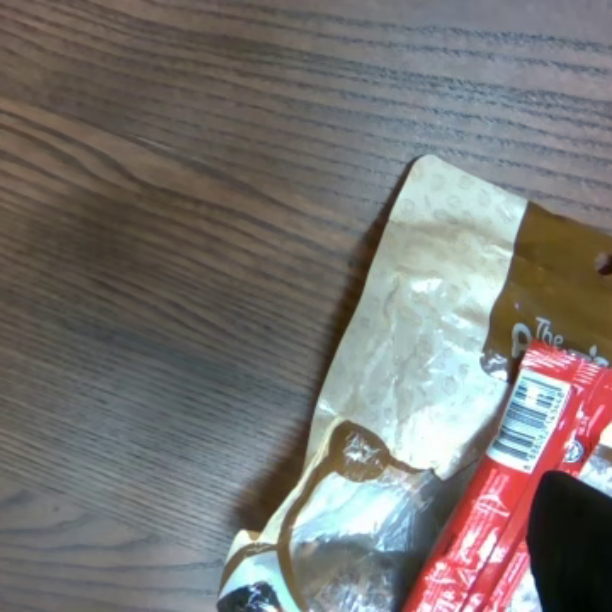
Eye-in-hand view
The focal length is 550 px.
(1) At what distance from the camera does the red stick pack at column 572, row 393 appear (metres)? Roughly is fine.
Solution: 0.18 metres
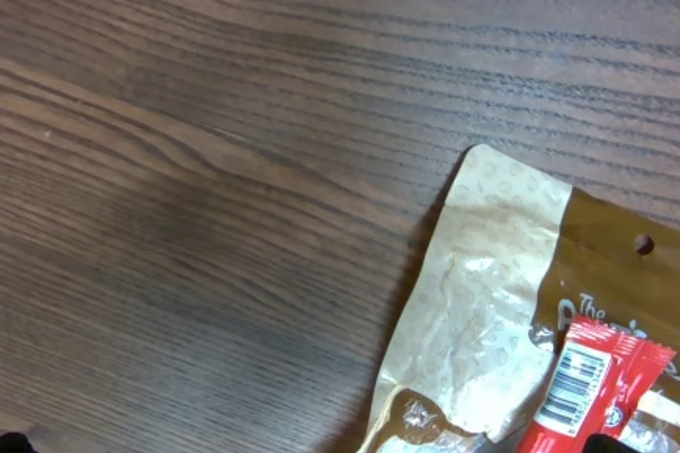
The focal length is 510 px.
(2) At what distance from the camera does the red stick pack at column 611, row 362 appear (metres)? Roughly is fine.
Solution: 0.18 metres
